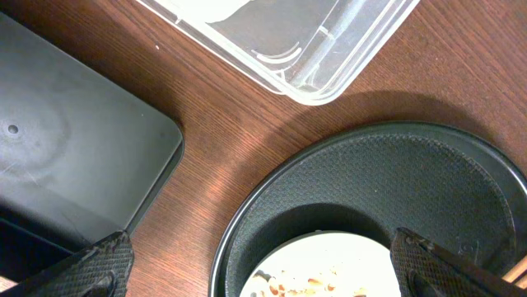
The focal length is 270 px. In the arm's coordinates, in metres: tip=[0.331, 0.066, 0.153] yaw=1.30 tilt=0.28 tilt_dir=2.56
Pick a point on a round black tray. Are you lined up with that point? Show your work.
Round black tray: pixel (412, 176)
Going straight down, the gripper lands at: (248, 151)
Error right in the image ≈ 0.169 m
Error up in the image ≈ -0.027 m
Image right, in the arm's axes = (cos(yaw), sin(yaw)) = (cos(1.30), sin(1.30)) = (0.267, 0.964)
Image up, in the arm's axes = (-sin(yaw), cos(yaw)) = (-0.964, 0.267)
Move = error right · image right + error up · image up = 0.169 · (0.267, 0.964) + (-0.027) · (-0.964, 0.267) = (0.071, 0.156) m
Target = tip + move = (0.331, 0.066) + (0.071, 0.156) = (0.402, 0.222) m
Length of the move = √(0.071² + 0.156²) = 0.171 m
Lined up (within 0.02 m)? 0.171 ≥ 0.02, so no
